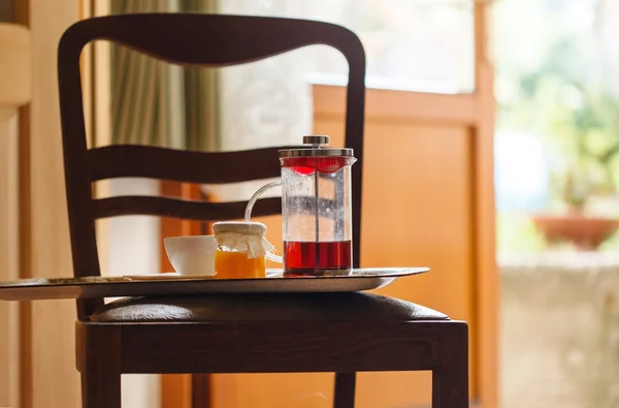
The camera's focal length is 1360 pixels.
From the lens, the chair seat is about 156 centimeters away.
Taking depth into account, the french press located at <315, 209> and the chair seat located at <261, 309> are 20 centimeters apart.
The glass jar located at <240, 250> lies at a distance from the white cup located at <192, 254> of about 13 centimeters.
The estimated depth of the glass jar from the camera is 164 centimeters.
The camera sees the french press at a depth of 171 centimeters.
